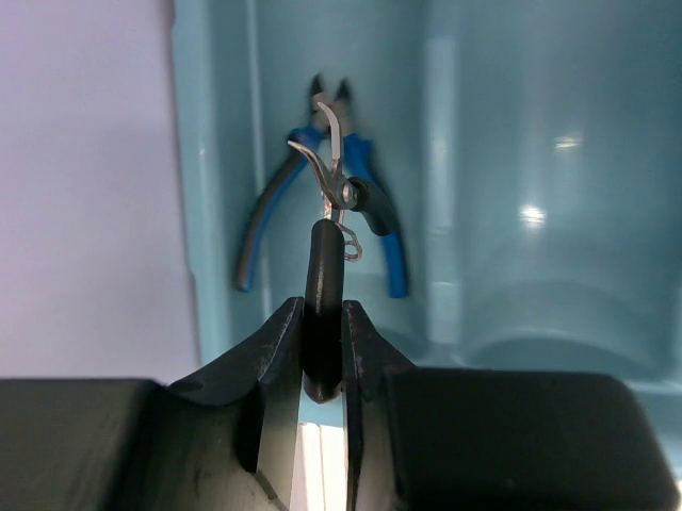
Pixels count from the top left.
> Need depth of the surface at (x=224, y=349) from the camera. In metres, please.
0.237
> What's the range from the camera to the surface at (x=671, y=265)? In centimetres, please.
22.1
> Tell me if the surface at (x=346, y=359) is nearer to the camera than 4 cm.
no
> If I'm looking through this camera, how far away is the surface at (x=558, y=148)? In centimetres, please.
24.0
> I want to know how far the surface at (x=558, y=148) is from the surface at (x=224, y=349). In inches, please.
8.9
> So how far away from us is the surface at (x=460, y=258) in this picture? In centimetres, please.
21.6
